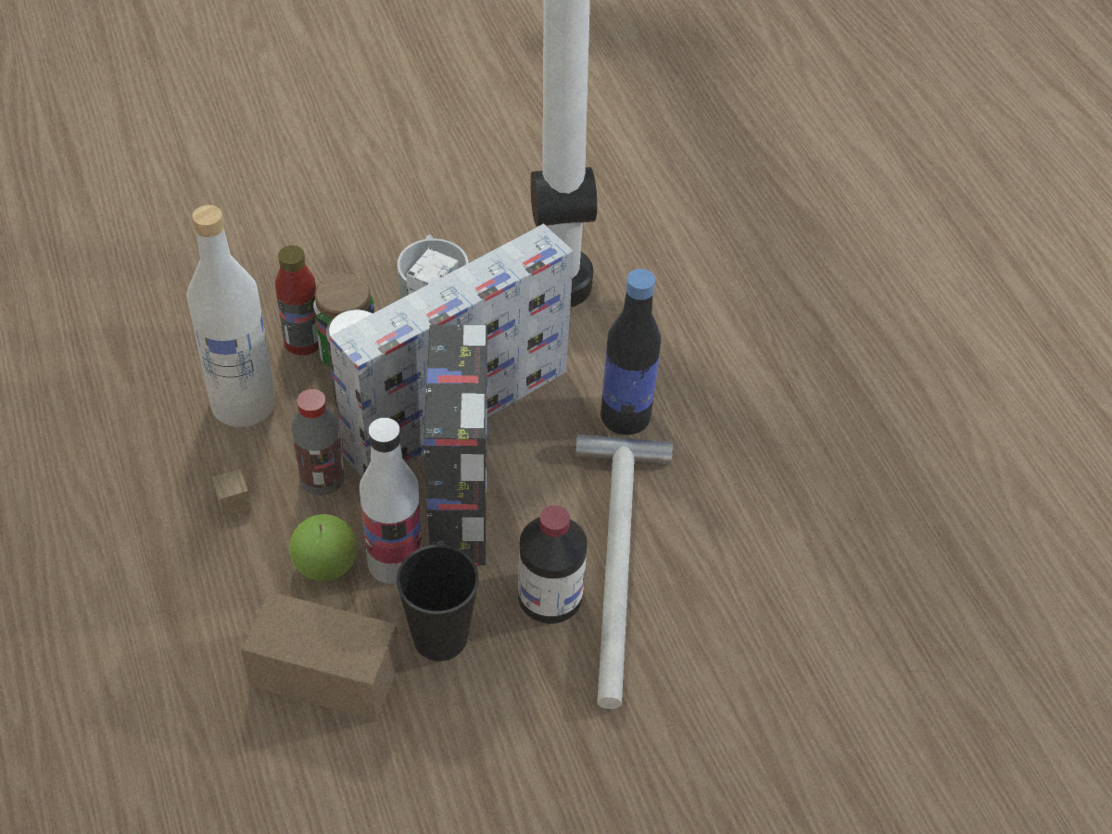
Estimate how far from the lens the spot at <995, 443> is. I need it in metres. Roughly 1.79 metres.
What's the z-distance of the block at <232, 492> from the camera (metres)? About 1.67 metres.
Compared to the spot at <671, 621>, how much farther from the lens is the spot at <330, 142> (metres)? It's 0.46 metres farther away.
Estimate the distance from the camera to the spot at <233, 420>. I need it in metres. It's 1.76 metres away.
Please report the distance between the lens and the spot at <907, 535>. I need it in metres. I'd estimate 1.70 metres.
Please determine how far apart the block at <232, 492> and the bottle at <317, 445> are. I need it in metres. Estimated: 0.12 metres.
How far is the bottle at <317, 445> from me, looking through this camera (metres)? I'd estimate 1.64 metres.
